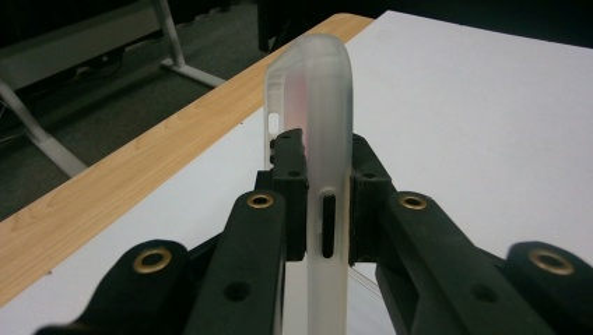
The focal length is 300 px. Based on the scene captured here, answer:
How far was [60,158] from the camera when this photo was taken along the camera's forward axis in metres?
1.232

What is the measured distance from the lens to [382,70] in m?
0.401

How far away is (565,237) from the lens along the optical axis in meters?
0.225

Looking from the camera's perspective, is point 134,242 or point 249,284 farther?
point 134,242

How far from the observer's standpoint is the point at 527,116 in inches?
12.99

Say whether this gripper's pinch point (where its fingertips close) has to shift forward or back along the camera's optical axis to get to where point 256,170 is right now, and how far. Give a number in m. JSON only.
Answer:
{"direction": "forward", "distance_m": 0.161}

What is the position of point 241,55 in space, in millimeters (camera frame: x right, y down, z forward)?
(-330, -674, 1809)

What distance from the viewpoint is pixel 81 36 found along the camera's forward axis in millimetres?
1303

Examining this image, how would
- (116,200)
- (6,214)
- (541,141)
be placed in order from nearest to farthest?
1. (116,200)
2. (541,141)
3. (6,214)

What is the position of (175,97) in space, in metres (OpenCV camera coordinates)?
(-0.613, -0.360, 1.535)

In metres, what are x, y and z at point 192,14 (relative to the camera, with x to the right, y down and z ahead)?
(-0.726, -1.069, 2.101)

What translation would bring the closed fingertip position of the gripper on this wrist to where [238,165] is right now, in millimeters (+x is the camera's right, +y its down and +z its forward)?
(-63, -4, 168)

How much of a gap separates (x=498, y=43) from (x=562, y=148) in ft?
0.758

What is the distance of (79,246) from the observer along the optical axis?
0.244 m

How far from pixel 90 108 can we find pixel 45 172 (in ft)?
1.344

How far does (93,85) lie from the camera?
63.81 inches

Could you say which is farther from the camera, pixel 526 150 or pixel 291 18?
pixel 291 18

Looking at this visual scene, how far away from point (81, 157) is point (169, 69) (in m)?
0.700

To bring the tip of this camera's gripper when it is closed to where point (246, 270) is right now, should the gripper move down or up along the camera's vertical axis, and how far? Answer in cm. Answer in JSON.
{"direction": "down", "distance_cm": 1.7}

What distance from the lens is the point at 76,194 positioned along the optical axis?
0.927 ft

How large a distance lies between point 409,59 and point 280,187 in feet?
1.330

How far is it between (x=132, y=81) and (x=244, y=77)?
59.42 inches

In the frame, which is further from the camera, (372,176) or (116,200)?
(116,200)

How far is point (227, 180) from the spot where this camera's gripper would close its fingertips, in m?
0.170

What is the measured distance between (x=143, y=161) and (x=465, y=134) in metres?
0.332

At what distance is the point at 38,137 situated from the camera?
4.151ft

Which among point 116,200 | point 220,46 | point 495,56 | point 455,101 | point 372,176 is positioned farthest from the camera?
point 220,46
